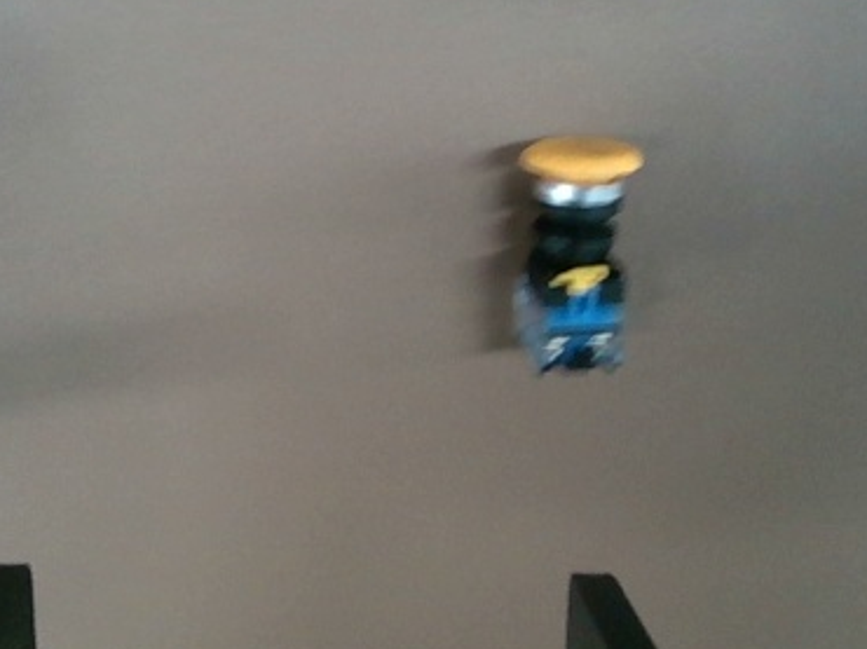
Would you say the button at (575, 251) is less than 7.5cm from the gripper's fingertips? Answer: no
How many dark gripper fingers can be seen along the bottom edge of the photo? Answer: Two dark gripper fingers can be seen.
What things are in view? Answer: A push button with an orange mushroom-shaped cap and a blue base, a plain grey-brown surface, and the dark tips of a gripper are in view.
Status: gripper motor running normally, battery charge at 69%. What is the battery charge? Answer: 69%
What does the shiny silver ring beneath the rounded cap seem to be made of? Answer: It seems to be made of metal.
